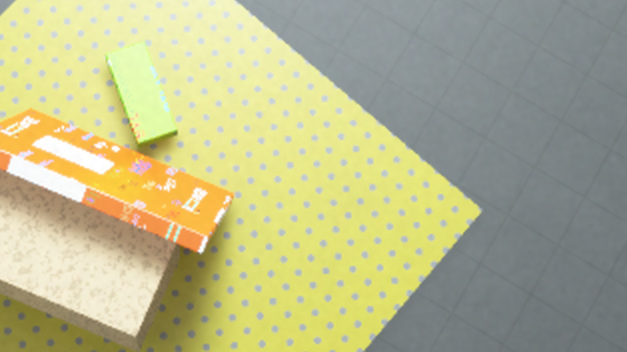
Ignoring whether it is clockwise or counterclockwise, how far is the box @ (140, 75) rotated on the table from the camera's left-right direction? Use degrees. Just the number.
69
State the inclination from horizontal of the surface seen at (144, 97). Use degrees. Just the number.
0
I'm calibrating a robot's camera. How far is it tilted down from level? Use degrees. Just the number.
75
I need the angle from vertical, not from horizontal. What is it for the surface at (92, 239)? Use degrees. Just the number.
90
